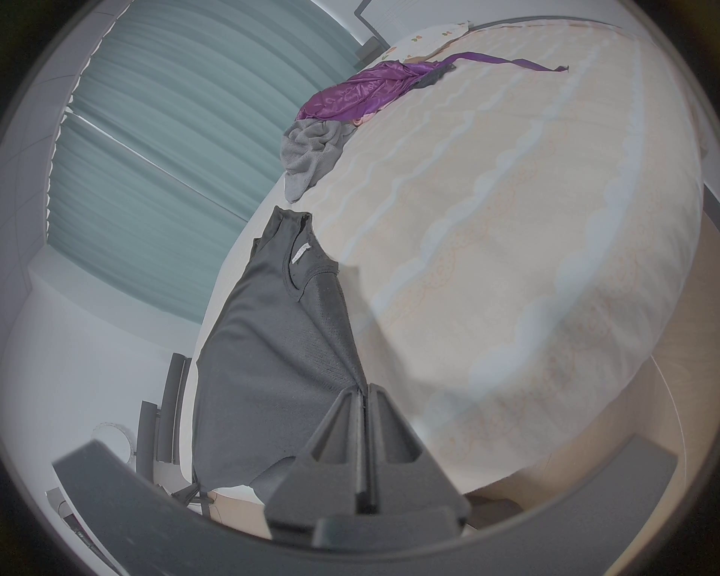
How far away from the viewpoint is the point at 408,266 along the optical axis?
0.13 m

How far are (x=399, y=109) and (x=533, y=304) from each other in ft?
1.34

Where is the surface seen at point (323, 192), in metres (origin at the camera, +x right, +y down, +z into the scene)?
(-0.064, -0.168, 0.320)

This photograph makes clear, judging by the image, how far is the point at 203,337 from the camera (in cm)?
68.2

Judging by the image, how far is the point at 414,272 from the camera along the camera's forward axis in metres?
0.12

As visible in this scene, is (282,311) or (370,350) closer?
(370,350)

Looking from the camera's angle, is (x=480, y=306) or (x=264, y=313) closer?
(x=480, y=306)

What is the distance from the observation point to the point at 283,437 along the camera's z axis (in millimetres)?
125

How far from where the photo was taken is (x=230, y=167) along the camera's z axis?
3.894 ft

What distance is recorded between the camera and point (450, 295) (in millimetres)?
100

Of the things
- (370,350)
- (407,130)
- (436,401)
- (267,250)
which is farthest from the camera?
(267,250)

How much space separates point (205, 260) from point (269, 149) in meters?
1.23

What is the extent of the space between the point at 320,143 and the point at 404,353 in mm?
430

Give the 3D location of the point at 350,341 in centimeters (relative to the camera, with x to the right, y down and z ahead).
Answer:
(-0.6, 3.5, 12.5)

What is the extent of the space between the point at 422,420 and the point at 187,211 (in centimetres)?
205.3

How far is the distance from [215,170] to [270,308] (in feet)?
5.43

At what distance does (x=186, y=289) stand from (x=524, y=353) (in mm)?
2619

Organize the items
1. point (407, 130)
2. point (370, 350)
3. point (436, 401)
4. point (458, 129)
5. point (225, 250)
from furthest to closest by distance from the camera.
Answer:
1. point (225, 250)
2. point (407, 130)
3. point (458, 129)
4. point (370, 350)
5. point (436, 401)

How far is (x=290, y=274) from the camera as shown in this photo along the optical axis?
23.8 cm

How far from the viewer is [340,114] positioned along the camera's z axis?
1.230 feet

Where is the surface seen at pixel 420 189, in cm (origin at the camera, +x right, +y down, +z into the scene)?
(5.2, -8.3, 15.2)

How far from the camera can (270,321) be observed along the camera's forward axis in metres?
0.22

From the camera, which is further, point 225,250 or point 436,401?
point 225,250
